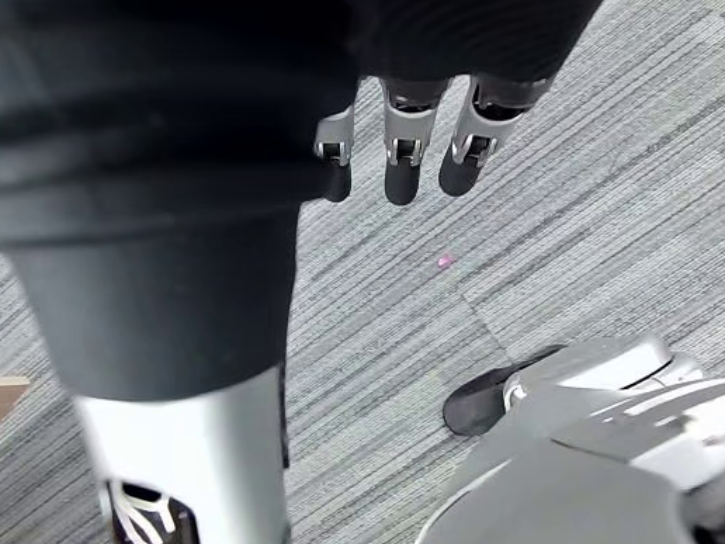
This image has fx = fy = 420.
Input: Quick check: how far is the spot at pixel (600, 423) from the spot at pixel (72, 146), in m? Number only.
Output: 0.19
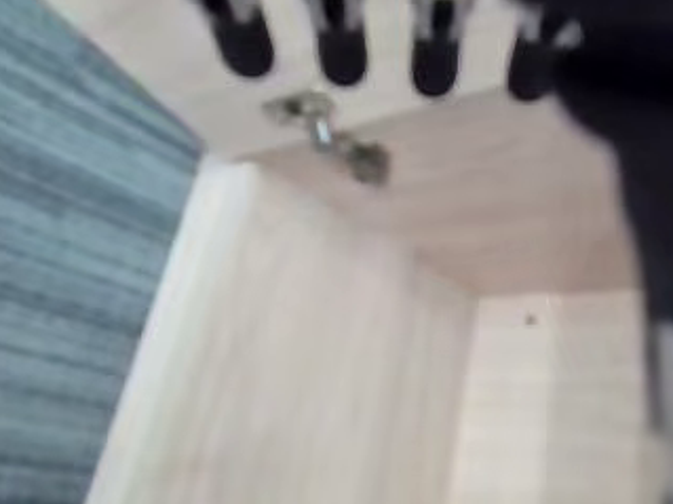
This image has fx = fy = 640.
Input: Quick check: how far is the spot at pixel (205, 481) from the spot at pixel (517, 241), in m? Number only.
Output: 0.31
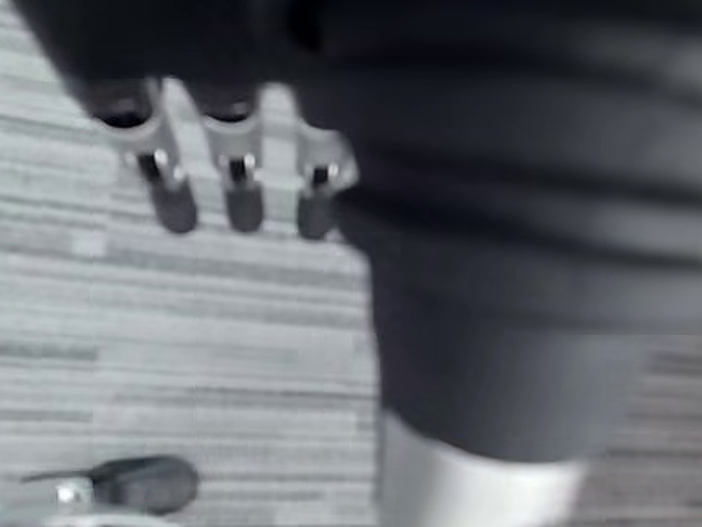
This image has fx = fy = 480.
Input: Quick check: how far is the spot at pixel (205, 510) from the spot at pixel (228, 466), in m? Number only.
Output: 0.06
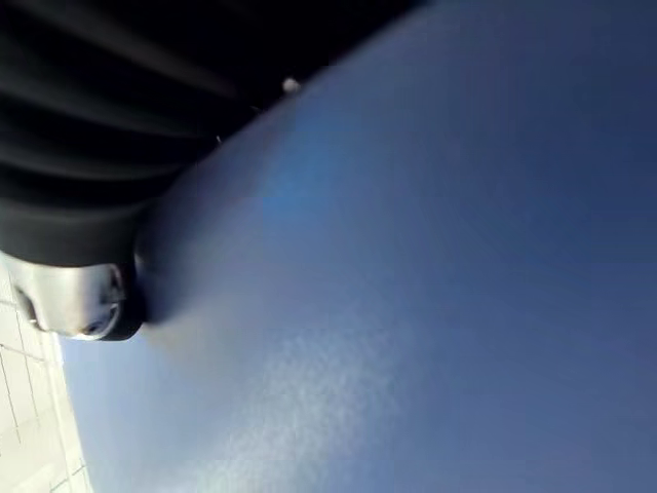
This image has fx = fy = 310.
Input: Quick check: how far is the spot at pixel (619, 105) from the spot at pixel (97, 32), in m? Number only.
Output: 0.15
